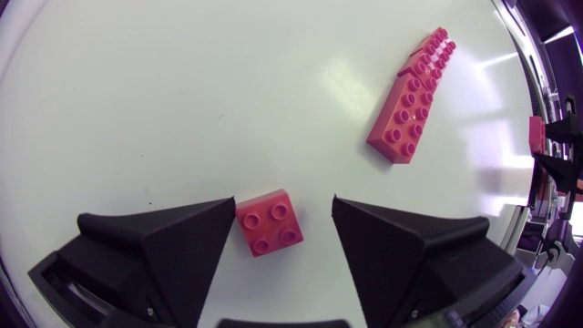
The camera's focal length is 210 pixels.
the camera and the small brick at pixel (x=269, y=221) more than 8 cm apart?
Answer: yes
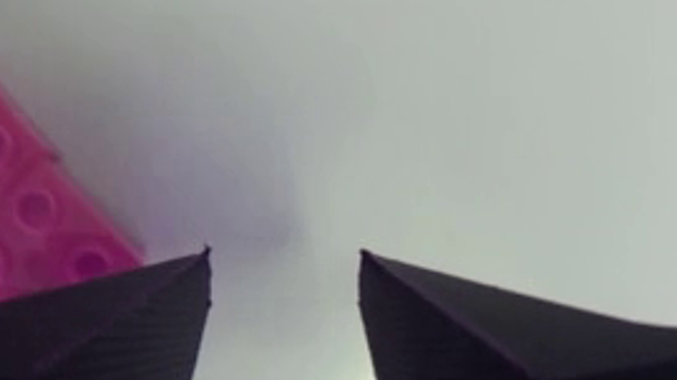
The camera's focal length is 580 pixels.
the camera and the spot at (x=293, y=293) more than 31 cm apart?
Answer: no
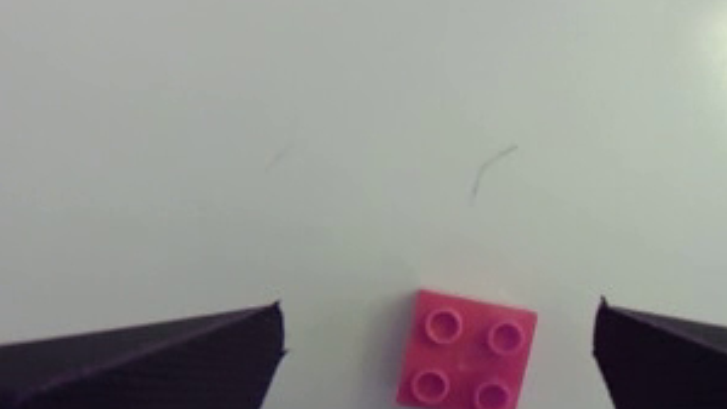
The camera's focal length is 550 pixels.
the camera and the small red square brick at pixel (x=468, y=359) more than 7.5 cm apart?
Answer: yes
